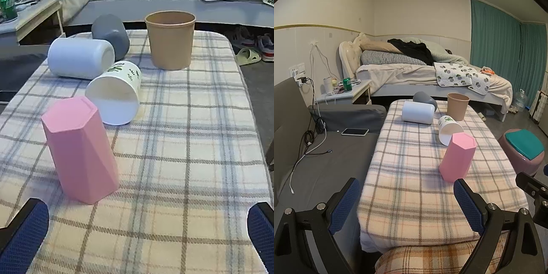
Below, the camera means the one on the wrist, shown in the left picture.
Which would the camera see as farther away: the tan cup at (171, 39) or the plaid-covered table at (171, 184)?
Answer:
the tan cup
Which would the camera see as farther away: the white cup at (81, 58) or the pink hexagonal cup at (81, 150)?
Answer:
the white cup
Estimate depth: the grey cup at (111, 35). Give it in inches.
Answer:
18.1in
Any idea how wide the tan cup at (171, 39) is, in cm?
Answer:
7.6cm
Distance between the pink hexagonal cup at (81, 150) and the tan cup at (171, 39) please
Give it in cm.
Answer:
27.6cm
